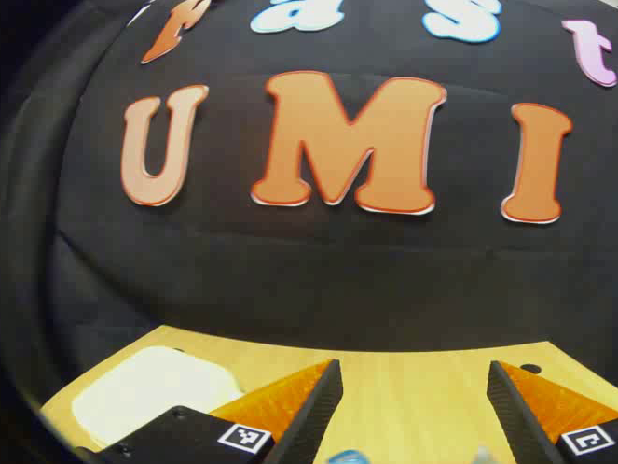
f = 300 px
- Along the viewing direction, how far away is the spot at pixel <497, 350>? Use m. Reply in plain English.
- The range from the camera to the spot at pixel <497, 350> is 0.565 metres.
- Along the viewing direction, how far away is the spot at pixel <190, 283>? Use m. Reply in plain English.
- The range from the camera to the spot at pixel <190, 283> is 0.673 metres.
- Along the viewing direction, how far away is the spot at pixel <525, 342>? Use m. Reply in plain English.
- The range from the camera to the spot at pixel <525, 342> is 0.504 metres.
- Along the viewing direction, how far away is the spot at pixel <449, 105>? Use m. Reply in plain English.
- The range from the camera to the spot at pixel <449, 105> is 0.490 metres.
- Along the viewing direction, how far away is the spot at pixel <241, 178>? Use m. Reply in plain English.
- The range from the camera to the spot at pixel <241, 178> is 0.588 metres.
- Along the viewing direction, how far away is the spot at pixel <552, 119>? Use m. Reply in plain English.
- The range from the camera to the spot at pixel <552, 119> is 0.410 metres.
